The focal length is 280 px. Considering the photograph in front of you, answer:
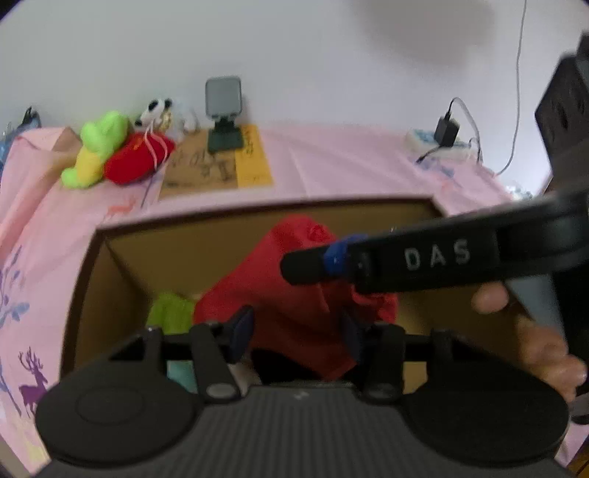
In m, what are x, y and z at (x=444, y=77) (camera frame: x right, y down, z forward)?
(0.367, -0.432, 0.540)

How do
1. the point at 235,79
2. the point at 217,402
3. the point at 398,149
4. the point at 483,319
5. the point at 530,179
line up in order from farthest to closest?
the point at 530,179 > the point at 398,149 > the point at 235,79 > the point at 483,319 > the point at 217,402

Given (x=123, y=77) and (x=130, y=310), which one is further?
(x=123, y=77)

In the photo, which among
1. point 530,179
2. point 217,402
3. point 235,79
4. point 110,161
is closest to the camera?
point 217,402

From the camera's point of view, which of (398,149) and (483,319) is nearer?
(483,319)

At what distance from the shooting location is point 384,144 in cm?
56.8

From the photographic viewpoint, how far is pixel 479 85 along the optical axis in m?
0.561

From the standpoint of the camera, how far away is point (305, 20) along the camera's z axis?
41.0 cm

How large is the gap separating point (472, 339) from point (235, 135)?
50.9 cm

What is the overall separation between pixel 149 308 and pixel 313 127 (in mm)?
511

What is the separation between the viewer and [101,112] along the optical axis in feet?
1.398

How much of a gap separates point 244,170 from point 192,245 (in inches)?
9.37

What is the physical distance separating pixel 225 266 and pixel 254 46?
0.452 m

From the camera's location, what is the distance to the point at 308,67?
0.491 meters

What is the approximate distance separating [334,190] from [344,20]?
1.242ft

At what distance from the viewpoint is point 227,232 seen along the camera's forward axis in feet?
0.727

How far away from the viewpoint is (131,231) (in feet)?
0.626

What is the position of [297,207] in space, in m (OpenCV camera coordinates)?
(-0.003, -0.030, 0.225)

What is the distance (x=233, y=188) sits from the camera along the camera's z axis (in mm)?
391

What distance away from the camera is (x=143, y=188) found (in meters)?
0.401

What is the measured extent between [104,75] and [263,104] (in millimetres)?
365

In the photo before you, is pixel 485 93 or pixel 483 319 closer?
pixel 483 319

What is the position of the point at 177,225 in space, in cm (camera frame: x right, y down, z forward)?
(-9.8, -1.5, 20.2)
